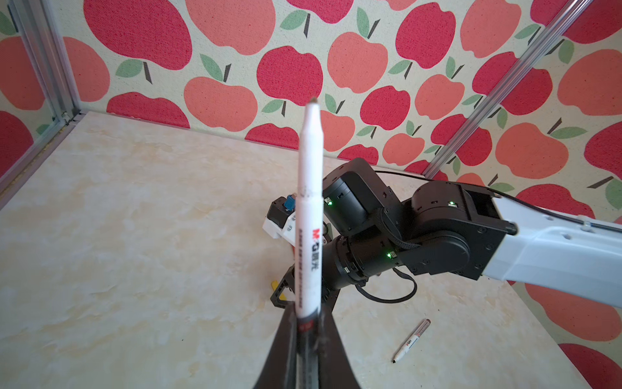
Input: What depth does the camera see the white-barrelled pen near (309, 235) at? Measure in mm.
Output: Roughly 77 millimetres.
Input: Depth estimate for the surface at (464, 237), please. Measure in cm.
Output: The camera is 16.8 centimetres from the surface at (464, 237).
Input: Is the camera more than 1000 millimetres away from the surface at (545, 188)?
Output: no
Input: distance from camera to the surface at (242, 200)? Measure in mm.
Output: Estimated at 488 millimetres.
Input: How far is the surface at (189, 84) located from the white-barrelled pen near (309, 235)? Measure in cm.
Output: About 61.2 centimetres, straight-line.
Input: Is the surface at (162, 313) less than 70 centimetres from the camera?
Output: yes
